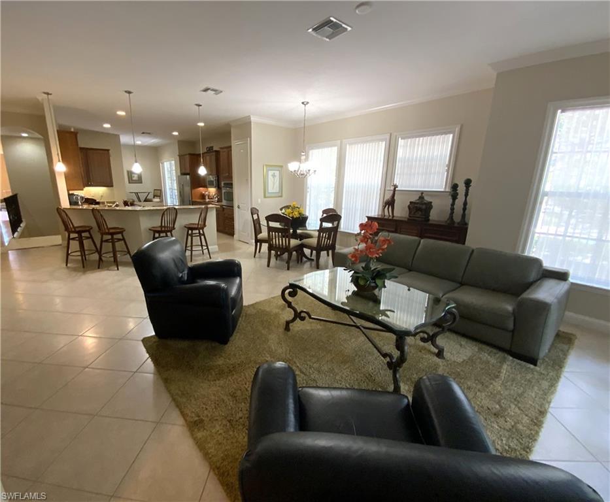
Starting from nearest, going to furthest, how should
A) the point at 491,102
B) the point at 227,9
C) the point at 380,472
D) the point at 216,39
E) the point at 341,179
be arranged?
the point at 380,472, the point at 227,9, the point at 216,39, the point at 491,102, the point at 341,179

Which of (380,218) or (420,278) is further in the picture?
(380,218)

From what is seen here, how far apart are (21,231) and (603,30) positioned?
33.4 ft

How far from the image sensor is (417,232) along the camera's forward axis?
14.1 ft

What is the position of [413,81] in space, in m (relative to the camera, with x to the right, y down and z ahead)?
(1.51, -2.36, 3.75)

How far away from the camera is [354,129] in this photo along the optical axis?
551 centimetres

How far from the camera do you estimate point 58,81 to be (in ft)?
12.7

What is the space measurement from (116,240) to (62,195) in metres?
1.78

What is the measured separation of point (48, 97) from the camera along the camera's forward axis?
15.0 feet

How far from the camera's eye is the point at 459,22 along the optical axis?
2354 mm

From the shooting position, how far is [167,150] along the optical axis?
10086mm

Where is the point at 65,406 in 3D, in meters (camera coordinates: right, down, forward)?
(-1.60, 1.04, 1.80)

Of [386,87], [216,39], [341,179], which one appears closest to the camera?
[216,39]

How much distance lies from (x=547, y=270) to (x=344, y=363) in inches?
90.4

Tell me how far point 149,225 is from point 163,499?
4.58 meters

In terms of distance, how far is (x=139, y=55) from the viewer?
3008 millimetres

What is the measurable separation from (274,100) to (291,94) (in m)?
0.49

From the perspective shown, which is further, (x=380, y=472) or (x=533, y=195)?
(x=533, y=195)

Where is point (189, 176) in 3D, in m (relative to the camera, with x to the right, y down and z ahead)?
(-3.73, -2.41, 8.72)

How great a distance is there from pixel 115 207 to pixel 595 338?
23.1 ft

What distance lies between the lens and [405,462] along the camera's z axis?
1.91ft

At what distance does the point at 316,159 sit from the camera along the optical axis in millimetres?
6352

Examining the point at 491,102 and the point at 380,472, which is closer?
the point at 380,472
